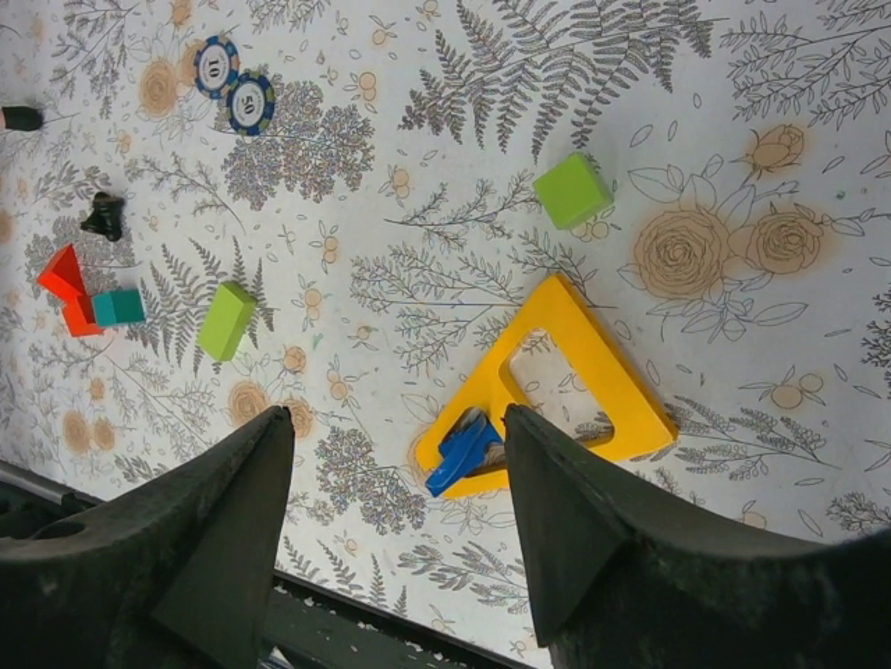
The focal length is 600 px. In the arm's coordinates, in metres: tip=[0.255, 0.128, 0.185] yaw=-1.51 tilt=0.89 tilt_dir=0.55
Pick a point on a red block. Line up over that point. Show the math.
Red block: at (61, 279)
Going straight down, the gripper lands at: (572, 342)
Offset right in the picture ≈ -0.410 m
Offset up in the picture ≈ 0.029 m
Picture right, in the arm's axes = (cos(yaw), sin(yaw)) = (cos(-1.51), sin(-1.51)) = (0.061, -0.998)
Picture up, in the arm's axes = (-sin(yaw), cos(yaw)) = (0.998, 0.061)
Move = offset right · picture right + offset up · picture up = -0.410 · (0.061, -0.998) + 0.029 · (0.998, 0.061) = (0.004, 0.411) m
Target = tip + move = (0.255, 0.128) + (0.004, 0.411) = (0.259, 0.539) m
Length of the move = √(0.004² + 0.411²) = 0.411 m
Lined up already (within 0.02 m)? 0.411 ≥ 0.02, so no
